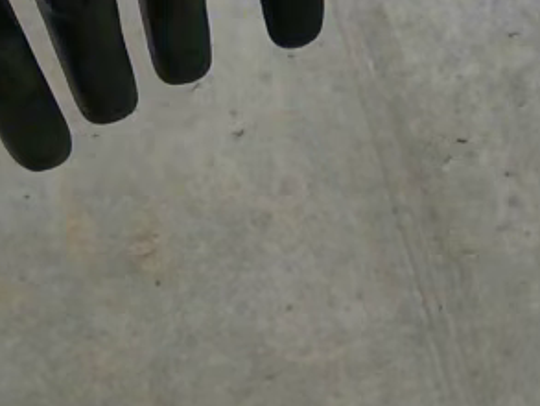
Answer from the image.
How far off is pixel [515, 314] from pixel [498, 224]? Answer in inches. approx. 3.6 inches
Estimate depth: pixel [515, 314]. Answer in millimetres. approx. 696 millimetres
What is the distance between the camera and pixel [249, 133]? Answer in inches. approx. 27.6 inches
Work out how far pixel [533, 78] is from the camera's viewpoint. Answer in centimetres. approx. 74.1 centimetres
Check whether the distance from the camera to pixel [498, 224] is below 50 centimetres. no
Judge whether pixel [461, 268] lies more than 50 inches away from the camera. no
